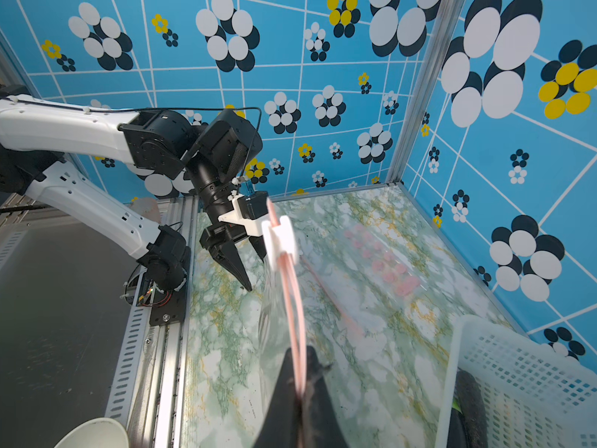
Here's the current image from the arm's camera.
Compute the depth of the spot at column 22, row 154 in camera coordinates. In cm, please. 35.0
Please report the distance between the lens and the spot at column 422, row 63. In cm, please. 70.9
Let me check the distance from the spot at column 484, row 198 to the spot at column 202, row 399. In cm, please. 74.9
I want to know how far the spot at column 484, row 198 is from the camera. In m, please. 0.635
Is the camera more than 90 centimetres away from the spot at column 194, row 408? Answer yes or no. no
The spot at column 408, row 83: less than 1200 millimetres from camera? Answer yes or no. yes
